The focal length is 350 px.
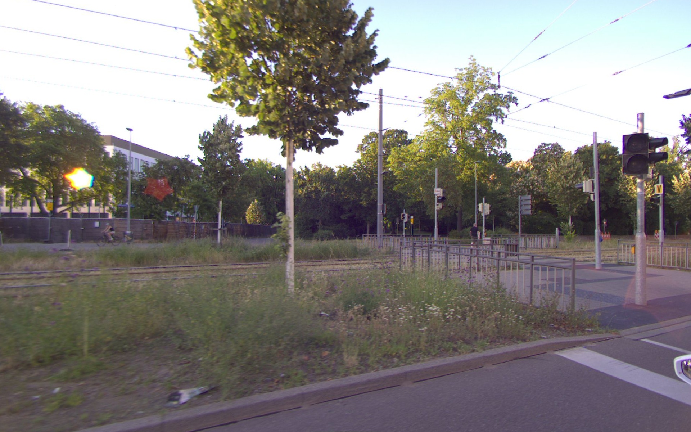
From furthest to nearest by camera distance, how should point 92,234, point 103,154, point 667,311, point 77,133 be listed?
1. point 103,154
2. point 77,133
3. point 92,234
4. point 667,311

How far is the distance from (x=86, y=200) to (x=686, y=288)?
7662 centimetres

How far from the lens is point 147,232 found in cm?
3346

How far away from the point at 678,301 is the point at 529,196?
4651 cm

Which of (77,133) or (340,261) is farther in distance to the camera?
(77,133)

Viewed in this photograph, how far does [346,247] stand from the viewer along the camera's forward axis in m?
16.8

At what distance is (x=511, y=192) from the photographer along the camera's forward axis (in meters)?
49.0

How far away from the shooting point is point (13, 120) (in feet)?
141

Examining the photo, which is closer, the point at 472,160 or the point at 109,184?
the point at 472,160

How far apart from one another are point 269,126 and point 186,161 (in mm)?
33954

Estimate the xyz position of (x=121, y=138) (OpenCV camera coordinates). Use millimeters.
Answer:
(-50660, -17264, 79126)

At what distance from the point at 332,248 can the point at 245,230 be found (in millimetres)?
46862

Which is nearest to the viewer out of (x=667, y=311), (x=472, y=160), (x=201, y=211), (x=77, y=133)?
(x=667, y=311)

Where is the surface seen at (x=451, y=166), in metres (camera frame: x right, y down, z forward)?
(11.12, -5.39, 38.01)

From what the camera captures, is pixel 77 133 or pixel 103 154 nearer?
pixel 77 133

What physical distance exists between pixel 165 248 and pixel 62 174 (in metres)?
52.1

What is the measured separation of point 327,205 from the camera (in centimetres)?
5009

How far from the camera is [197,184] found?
148 feet

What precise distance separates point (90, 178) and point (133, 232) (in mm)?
29325

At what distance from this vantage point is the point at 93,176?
53.4 meters

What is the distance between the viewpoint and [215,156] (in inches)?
678

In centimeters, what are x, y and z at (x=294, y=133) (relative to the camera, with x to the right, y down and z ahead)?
(-81, -123, 537)

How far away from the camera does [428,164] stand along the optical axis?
143 feet
